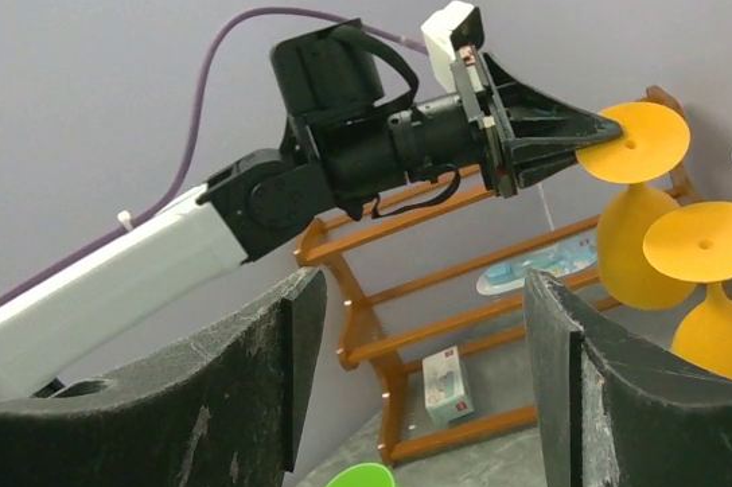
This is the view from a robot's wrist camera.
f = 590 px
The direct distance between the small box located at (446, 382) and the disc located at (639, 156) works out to 20.0 inches.
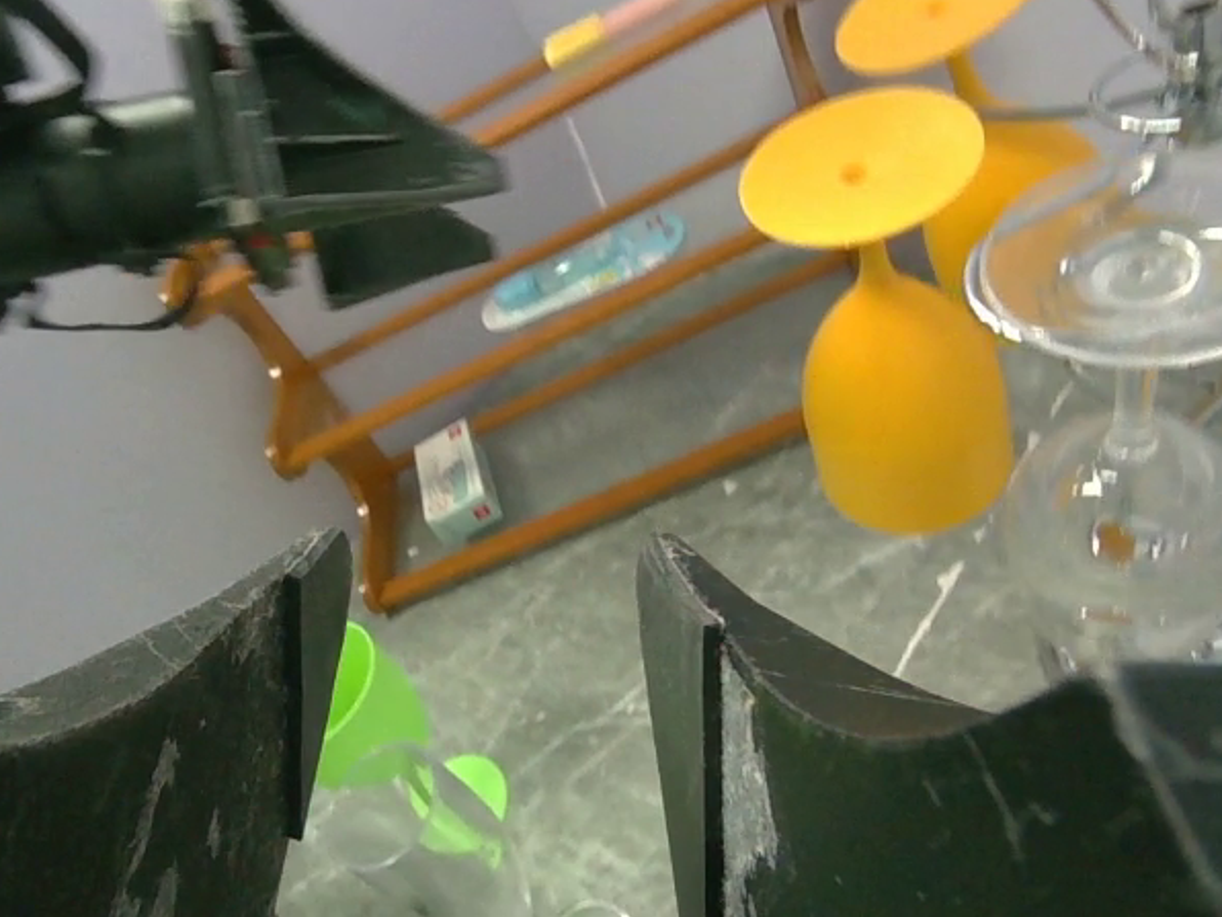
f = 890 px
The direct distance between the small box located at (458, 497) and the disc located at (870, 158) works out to 19.7 inches.
